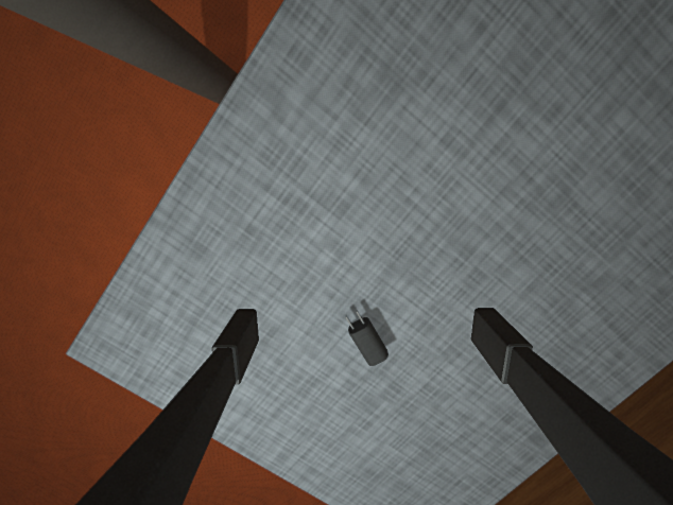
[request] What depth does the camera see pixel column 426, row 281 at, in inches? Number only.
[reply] 13.6
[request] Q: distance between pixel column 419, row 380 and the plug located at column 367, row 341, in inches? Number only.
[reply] 3.8
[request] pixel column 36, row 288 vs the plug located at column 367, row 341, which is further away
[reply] pixel column 36, row 288
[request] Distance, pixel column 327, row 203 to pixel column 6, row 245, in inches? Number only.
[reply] 45.8
